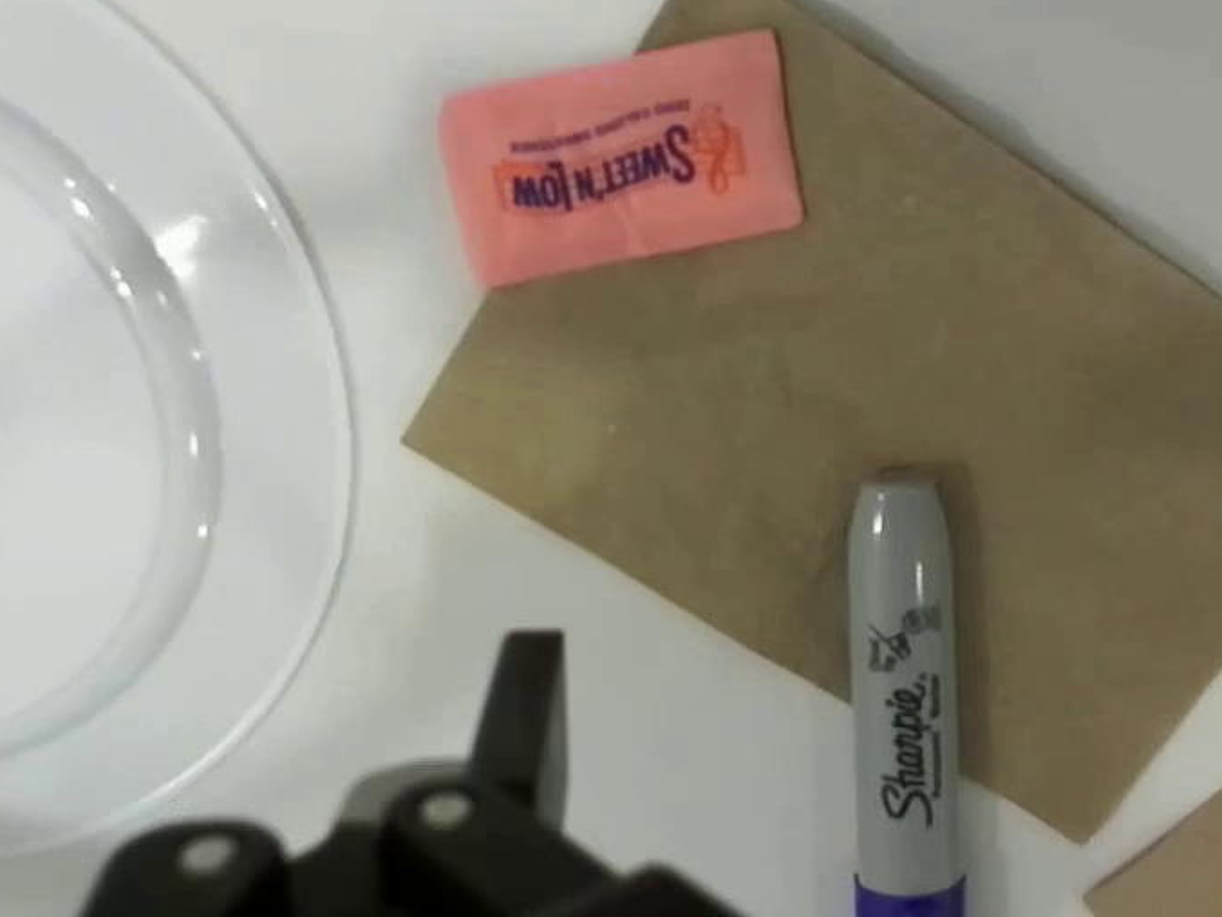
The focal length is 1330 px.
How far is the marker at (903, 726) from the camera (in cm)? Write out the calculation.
Actual span ≈ 2.0 cm
Edges: (856, 727), (957, 725)
Apparent span = √((957 − 856)² + (727 − 725)²) = 101 px
Depth = focal length × actual span ÷ apparent span = 1330 × 2.0 ÷ 101 = 26.3 cm
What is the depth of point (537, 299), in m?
0.25
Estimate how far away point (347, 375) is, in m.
0.25
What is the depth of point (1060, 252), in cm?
24.5
